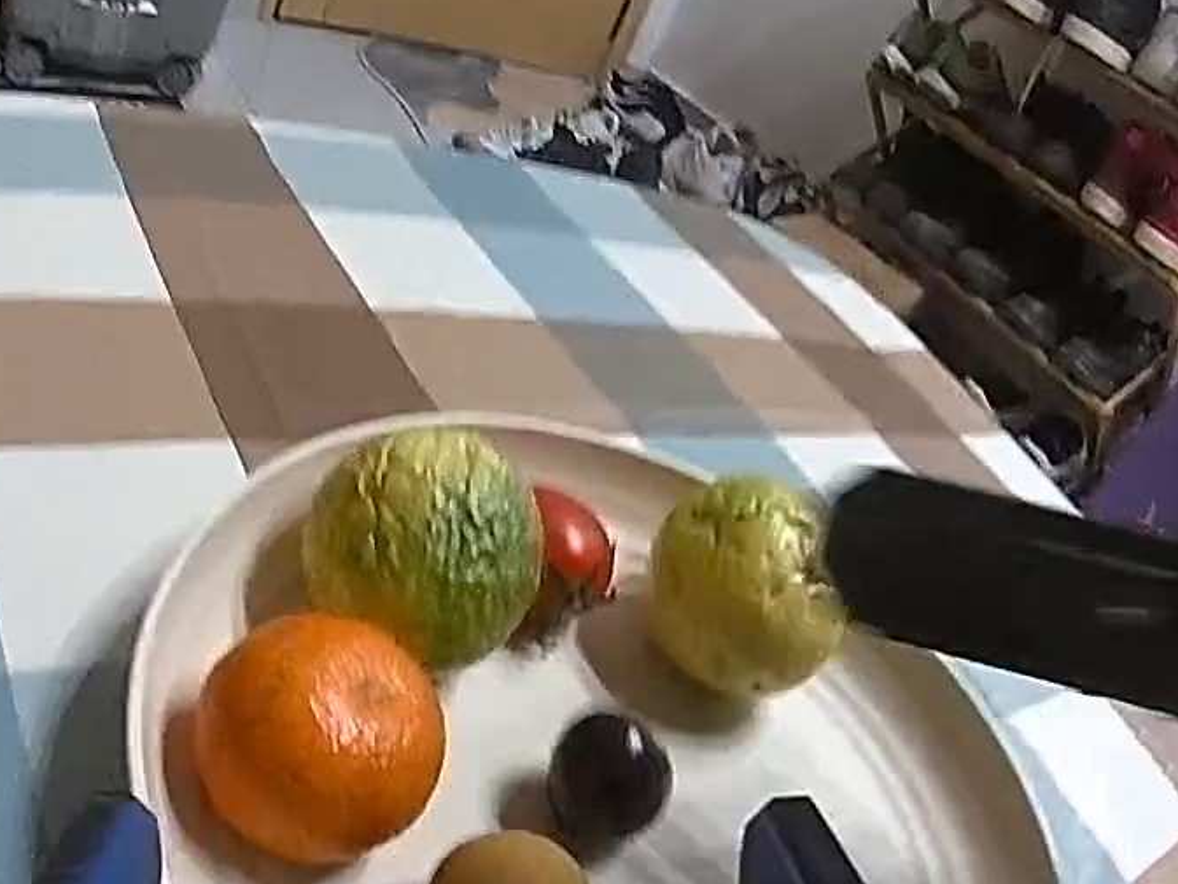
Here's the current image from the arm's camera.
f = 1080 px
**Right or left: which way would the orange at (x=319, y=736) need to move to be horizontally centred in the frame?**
right

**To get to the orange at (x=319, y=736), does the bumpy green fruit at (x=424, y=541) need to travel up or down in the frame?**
down

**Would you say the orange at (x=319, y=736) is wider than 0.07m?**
no

